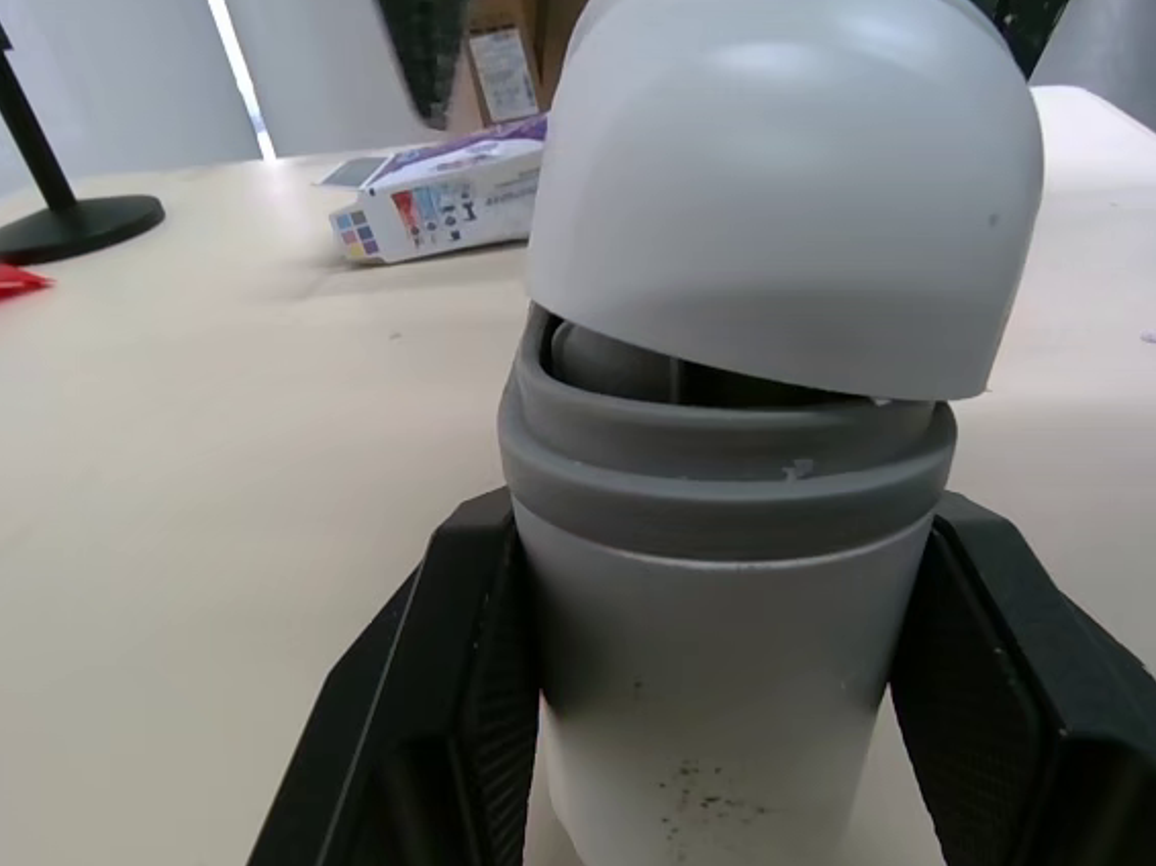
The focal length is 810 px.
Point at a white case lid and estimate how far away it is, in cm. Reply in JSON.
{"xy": [789, 193], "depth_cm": 5.8}
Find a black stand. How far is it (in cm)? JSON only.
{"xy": [72, 225], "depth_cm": 45.2}
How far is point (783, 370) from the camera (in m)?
0.061
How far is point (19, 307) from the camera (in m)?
0.378
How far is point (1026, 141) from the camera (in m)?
0.065
